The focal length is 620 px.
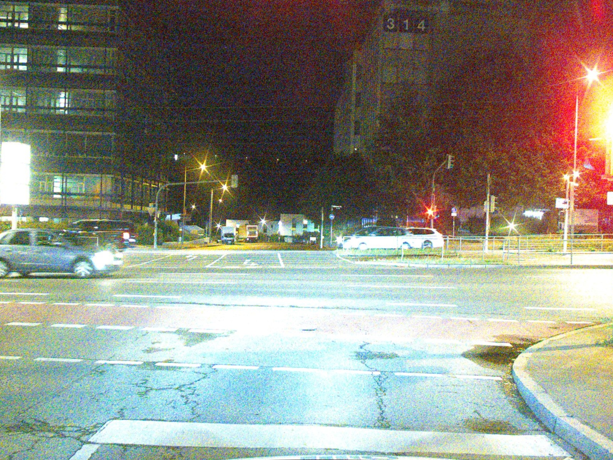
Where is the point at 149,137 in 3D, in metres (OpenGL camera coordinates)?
(-18.29, 10.30, -72.41)

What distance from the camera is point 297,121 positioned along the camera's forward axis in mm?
30959

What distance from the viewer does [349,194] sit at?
5804cm

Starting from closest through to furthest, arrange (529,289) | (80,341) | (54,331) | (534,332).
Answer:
(80,341)
(54,331)
(534,332)
(529,289)

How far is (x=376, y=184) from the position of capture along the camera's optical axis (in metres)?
59.4

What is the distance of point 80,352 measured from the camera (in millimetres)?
7585

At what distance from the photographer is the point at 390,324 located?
10337 mm

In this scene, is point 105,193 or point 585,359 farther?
point 105,193

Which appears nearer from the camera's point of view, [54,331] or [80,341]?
[80,341]

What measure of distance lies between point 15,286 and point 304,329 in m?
9.75

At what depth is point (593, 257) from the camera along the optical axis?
29846 mm

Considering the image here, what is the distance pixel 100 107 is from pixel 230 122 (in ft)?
122

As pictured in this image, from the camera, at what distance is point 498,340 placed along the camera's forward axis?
9234 millimetres

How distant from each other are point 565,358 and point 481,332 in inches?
86.7

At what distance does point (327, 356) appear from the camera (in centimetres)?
769

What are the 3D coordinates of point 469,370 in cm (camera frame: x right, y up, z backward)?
(190, -155, -715)

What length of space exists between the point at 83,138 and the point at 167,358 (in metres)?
56.3

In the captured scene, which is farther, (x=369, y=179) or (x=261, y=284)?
(x=369, y=179)

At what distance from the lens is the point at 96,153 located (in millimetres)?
58455

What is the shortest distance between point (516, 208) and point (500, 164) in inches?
490

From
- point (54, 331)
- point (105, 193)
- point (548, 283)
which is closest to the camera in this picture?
point (54, 331)

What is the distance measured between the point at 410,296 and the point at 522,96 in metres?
43.5

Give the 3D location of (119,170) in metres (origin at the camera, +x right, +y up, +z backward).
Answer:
(-18.38, 5.55, -61.12)
